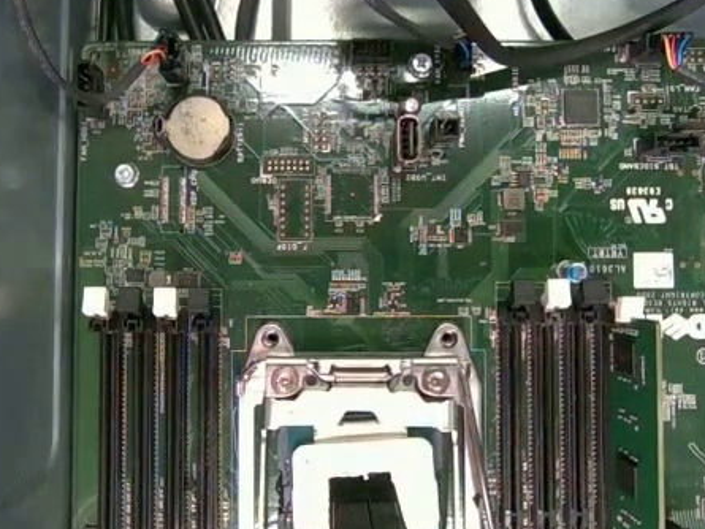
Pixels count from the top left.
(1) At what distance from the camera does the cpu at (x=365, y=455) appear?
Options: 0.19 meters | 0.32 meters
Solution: 0.19 meters
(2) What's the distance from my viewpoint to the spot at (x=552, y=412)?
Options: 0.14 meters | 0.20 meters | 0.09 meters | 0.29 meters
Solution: 0.20 meters
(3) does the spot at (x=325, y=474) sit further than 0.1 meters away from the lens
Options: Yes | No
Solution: Yes
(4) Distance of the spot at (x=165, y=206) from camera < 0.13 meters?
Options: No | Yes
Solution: No
